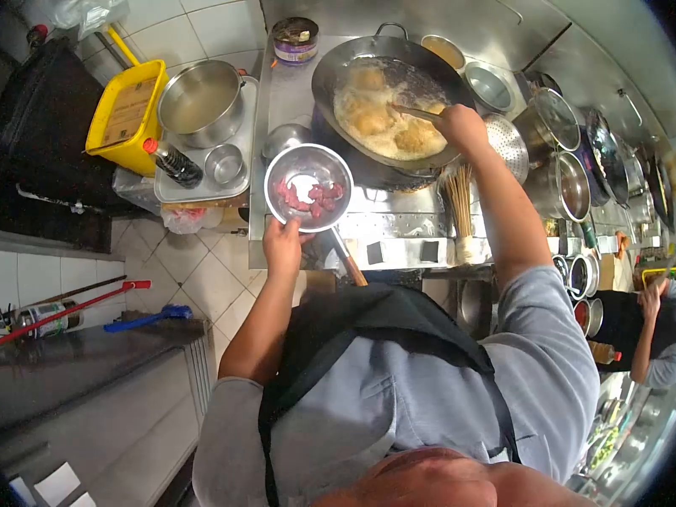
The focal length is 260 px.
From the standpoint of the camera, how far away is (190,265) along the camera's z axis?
1.290m

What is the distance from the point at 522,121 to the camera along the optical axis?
2.078 ft

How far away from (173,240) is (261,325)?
3.977 feet

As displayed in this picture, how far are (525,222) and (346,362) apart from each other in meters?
0.304

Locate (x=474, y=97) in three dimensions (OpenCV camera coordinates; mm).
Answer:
(529, -578, 750)

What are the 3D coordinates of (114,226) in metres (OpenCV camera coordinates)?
(-1.415, -0.154, 1.187)

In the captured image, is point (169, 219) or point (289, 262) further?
point (169, 219)

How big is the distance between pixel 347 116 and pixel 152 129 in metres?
0.721

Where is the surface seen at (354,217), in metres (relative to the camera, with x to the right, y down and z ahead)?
(0.045, -0.098, 0.711)

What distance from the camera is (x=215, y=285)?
134.4cm

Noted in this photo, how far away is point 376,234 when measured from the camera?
2.317ft

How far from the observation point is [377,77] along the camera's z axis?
1.963 feet

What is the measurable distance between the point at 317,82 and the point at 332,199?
0.315 metres

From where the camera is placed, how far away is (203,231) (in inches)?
52.18

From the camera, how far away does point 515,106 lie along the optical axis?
0.763 meters

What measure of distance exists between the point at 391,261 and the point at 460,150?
0.358 metres

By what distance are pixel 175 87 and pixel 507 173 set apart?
91.6 centimetres

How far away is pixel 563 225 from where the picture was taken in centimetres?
72.0

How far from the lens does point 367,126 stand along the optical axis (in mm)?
585
